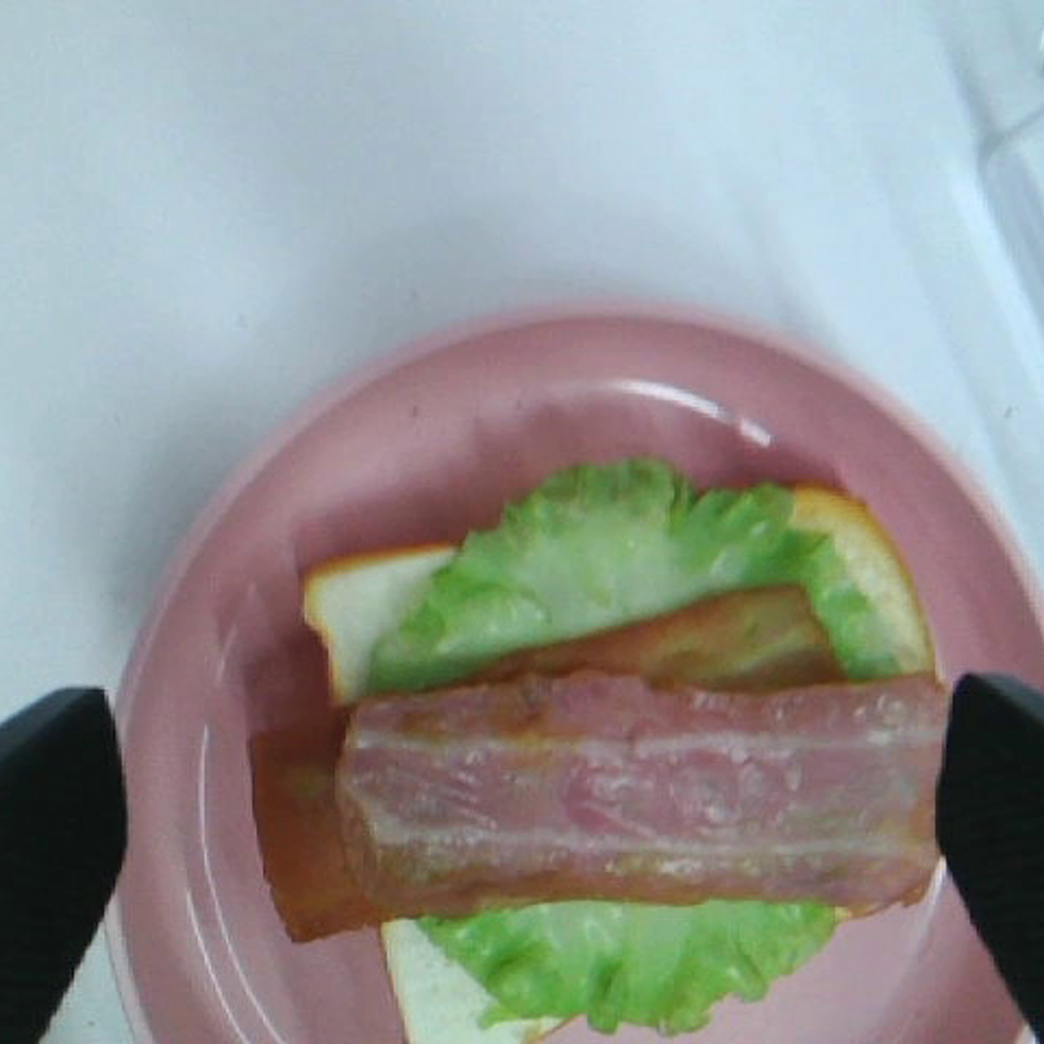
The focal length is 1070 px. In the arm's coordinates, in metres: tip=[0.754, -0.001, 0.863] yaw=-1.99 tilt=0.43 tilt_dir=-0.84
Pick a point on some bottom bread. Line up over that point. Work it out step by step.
Bottom bread: at (353, 610)
Where the gripper would land: (430, 641)
Error right in the picture ≈ -0.016 m
Error up in the picture ≈ 0.006 m
Picture right, in the arm's axes = (cos(yaw), sin(yaw)) = (cos(-1.99), sin(-1.99)) = (-0.407, -0.913)
Picture up, in the arm's axes = (-sin(yaw), cos(yaw)) = (0.913, -0.407)
Move = error right · picture right + error up · picture up = -0.016 · (-0.407, -0.913) + 0.006 · (0.913, -0.407) = (0.012, 0.012) m
New position = tip + move = (0.754, -0.001) + (0.012, 0.012) = (0.766, 0.011) m
Length of the move = √(0.012² + 0.012²) = 0.017 m
Already lined up (within 0.02 m)? 0.017 < 0.02, so yes
